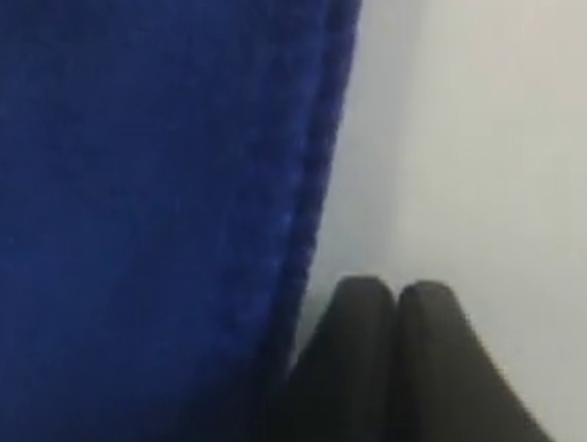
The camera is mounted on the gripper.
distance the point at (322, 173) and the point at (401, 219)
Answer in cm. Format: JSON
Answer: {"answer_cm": 1.6}
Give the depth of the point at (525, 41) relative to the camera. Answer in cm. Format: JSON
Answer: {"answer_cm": 12.6}
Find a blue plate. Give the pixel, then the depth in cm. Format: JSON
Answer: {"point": null, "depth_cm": null}
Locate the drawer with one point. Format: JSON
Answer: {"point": null}
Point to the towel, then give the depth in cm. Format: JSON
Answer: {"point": [33, 98], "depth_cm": 12.1}
